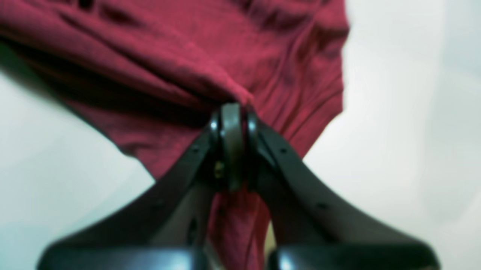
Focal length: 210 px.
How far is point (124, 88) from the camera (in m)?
0.14
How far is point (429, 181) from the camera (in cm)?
18.3
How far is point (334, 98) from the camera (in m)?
0.17
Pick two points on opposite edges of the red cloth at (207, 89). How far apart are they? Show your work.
Actual size ≈ 21.6 cm
Endpoints: (54, 89), (342, 89)
Size in pixels = 342 − 54 = 288 px
